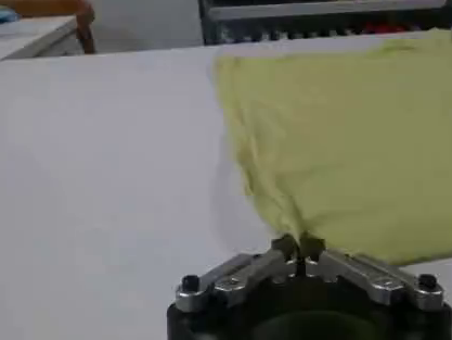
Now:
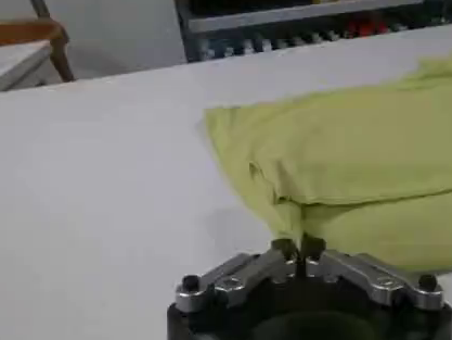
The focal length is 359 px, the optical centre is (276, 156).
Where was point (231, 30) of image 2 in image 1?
[250, 21]
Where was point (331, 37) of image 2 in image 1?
[346, 33]
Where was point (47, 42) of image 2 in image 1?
[73, 18]
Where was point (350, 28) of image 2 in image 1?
[367, 28]
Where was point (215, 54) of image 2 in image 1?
[232, 41]
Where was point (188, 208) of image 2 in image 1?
[175, 165]
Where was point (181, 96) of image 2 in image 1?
[187, 74]
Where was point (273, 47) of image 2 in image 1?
[289, 38]
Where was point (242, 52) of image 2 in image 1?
[258, 40]
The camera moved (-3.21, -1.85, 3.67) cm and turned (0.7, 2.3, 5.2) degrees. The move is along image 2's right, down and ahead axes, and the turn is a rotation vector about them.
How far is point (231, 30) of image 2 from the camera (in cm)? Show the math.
Match in image 1: (250, 21)
Lens distortion: small
Corrected for the turn = (250, 21) rotated by (-0.7, -2.3, -5.2) degrees = (224, 29)
Parallax in x = 224 - 231 = -7 px, too small to triangulate
Depth ≈ 144.5 cm
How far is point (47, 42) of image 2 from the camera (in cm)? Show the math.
Match in image 1: (73, 18)
Lens distortion: small
Corrected for the turn = (73, 18) rotated by (-0.7, -2.3, -5.2) degrees = (43, 40)
Parallax in x = 43 - 47 = -4 px, too small to triangulate
Depth ≈ 83.3 cm
